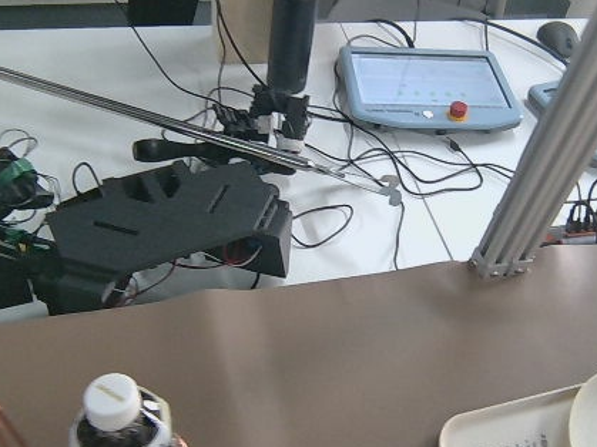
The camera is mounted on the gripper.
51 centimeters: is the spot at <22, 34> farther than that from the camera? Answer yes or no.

Yes.

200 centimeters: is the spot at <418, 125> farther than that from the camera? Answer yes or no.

No.

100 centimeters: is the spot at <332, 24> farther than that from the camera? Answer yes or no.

Yes.

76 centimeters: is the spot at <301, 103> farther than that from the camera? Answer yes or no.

Yes.

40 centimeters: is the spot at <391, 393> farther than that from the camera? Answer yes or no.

Yes.

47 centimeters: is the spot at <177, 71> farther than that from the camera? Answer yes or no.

Yes.

